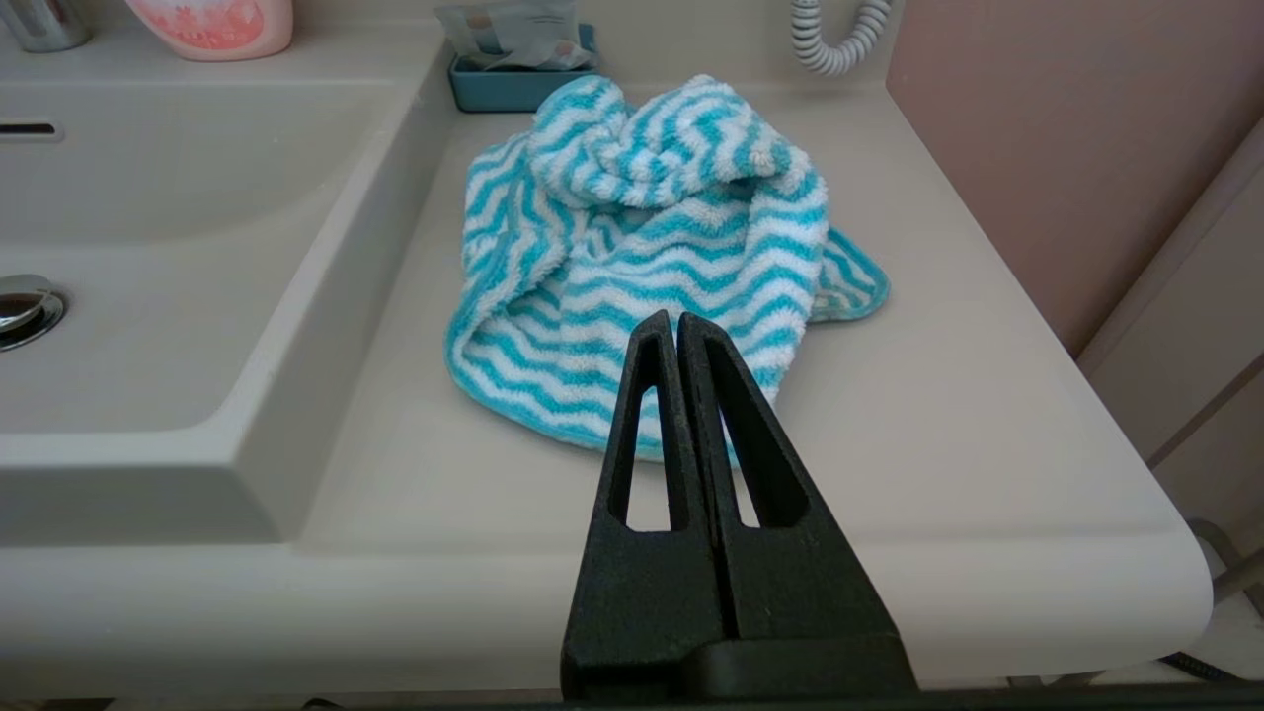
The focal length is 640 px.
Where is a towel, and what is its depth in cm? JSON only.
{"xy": [647, 208], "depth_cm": 34.0}
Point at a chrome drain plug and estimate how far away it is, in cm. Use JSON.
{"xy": [33, 304], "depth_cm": 42.9}
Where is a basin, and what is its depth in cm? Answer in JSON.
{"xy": [212, 198], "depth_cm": 45.9}
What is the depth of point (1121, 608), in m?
0.246
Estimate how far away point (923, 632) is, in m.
0.241
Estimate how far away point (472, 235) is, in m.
0.374
